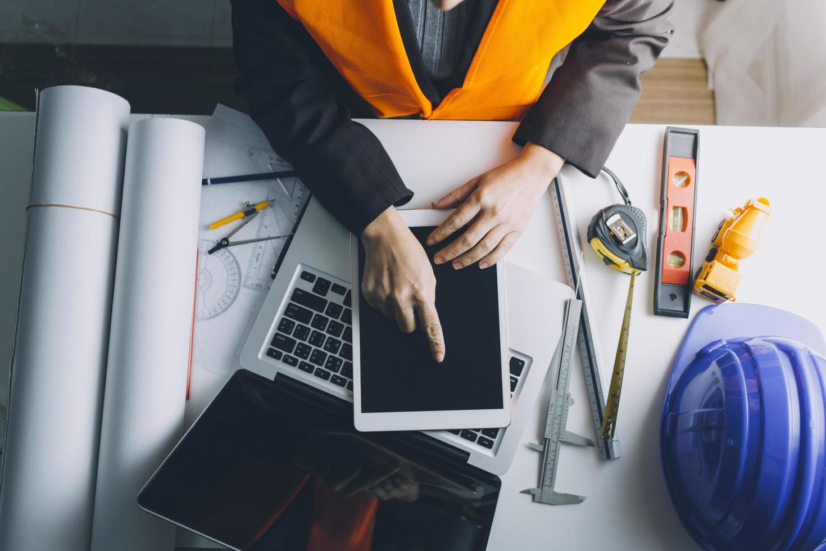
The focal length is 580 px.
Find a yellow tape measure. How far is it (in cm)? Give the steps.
Pixel: (627, 258)
Opposite edges: (609, 439), (615, 174)
Apparent span = sqrt((615 - 609)**2 + (439 - 174)**2) = 265 px
Physical span ~ 29.5 cm
Depth = focal length * physical span / apparent span = 580 * 29.5 / 265 = 64.6 cm
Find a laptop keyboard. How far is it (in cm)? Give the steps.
Pixel: (331, 343)
Opposite edges: (284, 313), (502, 429)
Apparent span = sqrt((502 - 284)**2 + (429 - 313)**2) = 247 px
Physical span ~ 27.2 cm
Depth = focal length * physical span / apparent span = 580 * 27.2 / 247 = 63.9 cm
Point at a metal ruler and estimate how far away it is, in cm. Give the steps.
Pixel: (585, 322)
Opposite edges: (557, 176), (607, 459)
Apparent span = sqrt((607 - 557)**2 + (459 - 176)**2) = 287 px
Physical span ~ 32.6 cm
Depth = focal length * physical span / apparent span = 580 * 32.6 / 287 = 65.9 cm
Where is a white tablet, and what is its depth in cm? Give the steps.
Pixel: (409, 358)
Opposite edges: (420, 429), (449, 211)
Apparent span = sqrt((449 - 420)**2 + (429 - 211)**2) = 220 px
Physical span ~ 23.4 cm
Depth = focal length * physical span / apparent span = 580 * 23.4 / 220 = 61.7 cm
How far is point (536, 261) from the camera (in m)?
0.677
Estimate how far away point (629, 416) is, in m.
0.655
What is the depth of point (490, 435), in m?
0.628
